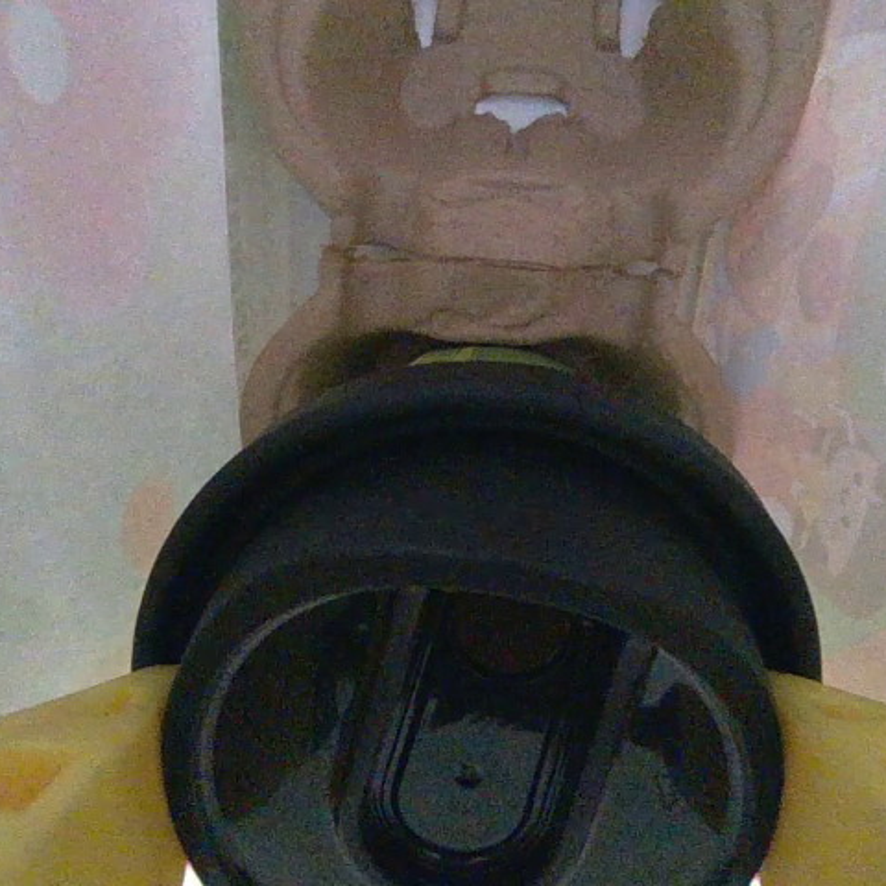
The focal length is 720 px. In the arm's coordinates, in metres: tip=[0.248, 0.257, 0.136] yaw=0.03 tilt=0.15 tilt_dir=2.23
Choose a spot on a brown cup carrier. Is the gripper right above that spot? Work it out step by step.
Brown cup carrier: pixel (504, 222)
Going straight down, the gripper lands at: (477, 708)
Error right in the picture ~ 0.000 m
Error up in the picture ~ 0.058 m
Picture right, in the arm's axes = (cos(yaw), sin(yaw)) = (cos(0.03), sin(0.03)) = (1.000, 0.030)
Picture up, in the arm's axes = (-sin(yaw), cos(yaw)) = (-0.030, 1.000)
Move = error right * picture right + error up * picture up = 0.000 * (1.000, 0.030) + 0.058 * (-0.030, 1.000) = (-0.002, 0.058) m
New position = tip + move = (0.248, 0.257) + (-0.002, 0.058) = (0.246, 0.315) m
Distance to move = sqrt((-0.002)**2 + 0.058**2) = 0.058 m
Lined up (within 0.02 m)? 0.058 >= 0.02, so no
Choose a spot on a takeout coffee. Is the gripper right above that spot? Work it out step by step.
Takeout coffee: pixel (467, 628)
Going straight down, the gripper lands at: (477, 708)
Error right in the picture ~ -0.001 m
Error up in the picture ~ 0.014 m
Picture right, in the arm's axes = (cos(yaw), sin(yaw)) = (cos(0.03), sin(0.03)) = (1.000, 0.030)
Picture up, in the arm's axes = (-sin(yaw), cos(yaw)) = (-0.030, 1.000)
Move = error right * picture right + error up * picture up = -0.001 * (1.000, 0.030) + 0.014 * (-0.030, 1.000) = (-0.001, 0.014) m
New position = tip + move = (0.248, 0.257) + (-0.001, 0.014) = (0.247, 0.271) m
Distance to move = sqrt((-0.001)**2 + 0.014**2) = 0.014 m
Lined up (within 0.02 m)? 0.014 < 0.02, so yes
